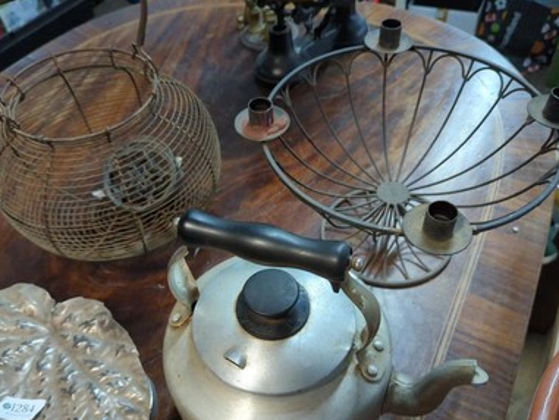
- the kettle lid at <272, 328> real width: 130 mm.
- nearest to cam (the candle holder at <415, 149>|the kettle lid at <272, 328>): The kettle lid.
- distance camera to the silver plated leaf dish at <53, 372>: 644 mm.
